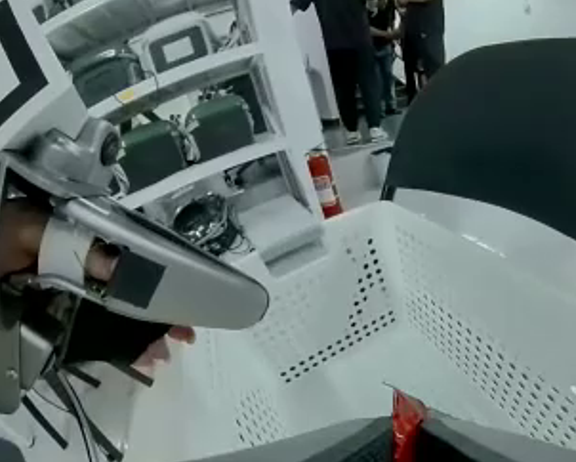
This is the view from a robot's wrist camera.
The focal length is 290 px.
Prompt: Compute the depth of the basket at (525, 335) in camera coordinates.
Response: 16.3 cm.

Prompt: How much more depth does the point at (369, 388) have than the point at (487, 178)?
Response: 9.4 cm.

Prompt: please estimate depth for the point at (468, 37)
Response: 373.6 cm.

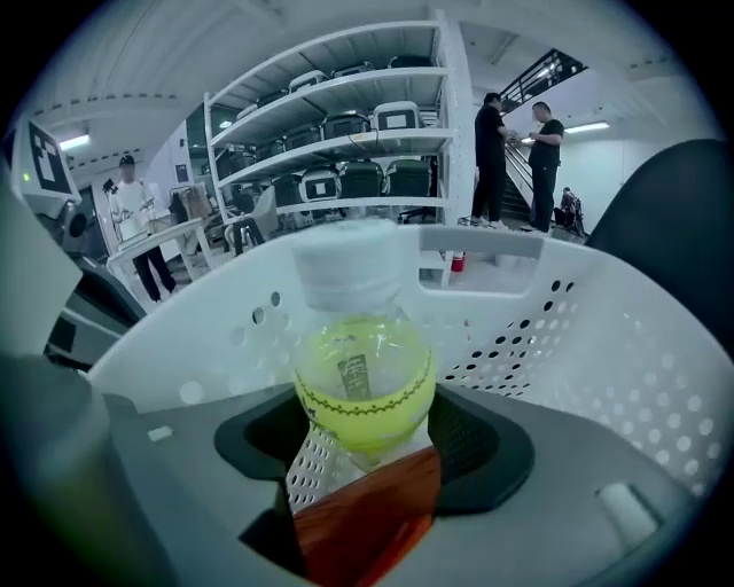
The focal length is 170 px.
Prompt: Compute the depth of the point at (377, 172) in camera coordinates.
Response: 99.1 cm.

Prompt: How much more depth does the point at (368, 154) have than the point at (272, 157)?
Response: 22.4 cm.

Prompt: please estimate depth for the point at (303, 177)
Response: 111.8 cm.

